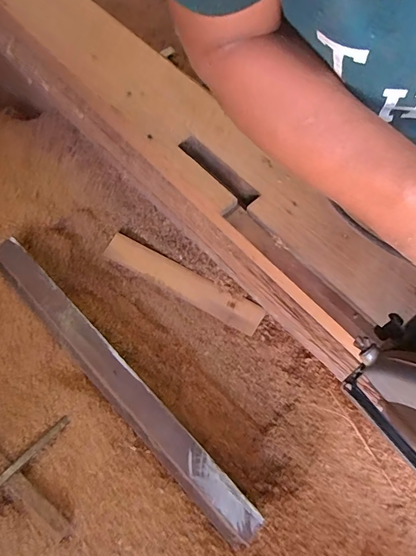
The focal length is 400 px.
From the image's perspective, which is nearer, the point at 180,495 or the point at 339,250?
the point at 339,250

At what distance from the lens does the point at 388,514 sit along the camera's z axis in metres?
0.65

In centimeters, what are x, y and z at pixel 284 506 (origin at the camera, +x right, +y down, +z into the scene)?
(11.3, 33.7, 58.4)

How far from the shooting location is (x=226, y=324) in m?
0.69

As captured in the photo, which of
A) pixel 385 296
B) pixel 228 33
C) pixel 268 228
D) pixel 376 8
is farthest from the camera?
pixel 268 228

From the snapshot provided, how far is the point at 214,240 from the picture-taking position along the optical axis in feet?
1.90

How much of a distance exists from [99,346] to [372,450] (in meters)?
0.47

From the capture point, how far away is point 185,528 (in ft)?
1.78

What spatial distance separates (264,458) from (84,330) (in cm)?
35.5

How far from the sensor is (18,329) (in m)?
0.68

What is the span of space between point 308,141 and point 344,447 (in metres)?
0.53

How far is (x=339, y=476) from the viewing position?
63.1cm

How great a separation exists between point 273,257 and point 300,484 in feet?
1.18

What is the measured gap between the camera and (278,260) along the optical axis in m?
0.52

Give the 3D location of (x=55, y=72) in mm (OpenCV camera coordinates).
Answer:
(-282, -378, 744)

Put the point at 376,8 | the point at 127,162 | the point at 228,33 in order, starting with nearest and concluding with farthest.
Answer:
1. the point at 376,8
2. the point at 228,33
3. the point at 127,162

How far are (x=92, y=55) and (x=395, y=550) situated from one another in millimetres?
939

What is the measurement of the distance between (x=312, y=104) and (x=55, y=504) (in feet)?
1.92

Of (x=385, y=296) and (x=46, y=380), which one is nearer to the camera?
(x=385, y=296)

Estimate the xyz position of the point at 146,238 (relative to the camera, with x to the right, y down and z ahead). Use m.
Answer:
(-0.118, -0.076, 0.773)

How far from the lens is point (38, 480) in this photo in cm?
56.1

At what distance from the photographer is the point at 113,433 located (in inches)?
23.38

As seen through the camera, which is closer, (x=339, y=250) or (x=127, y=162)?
(x=339, y=250)
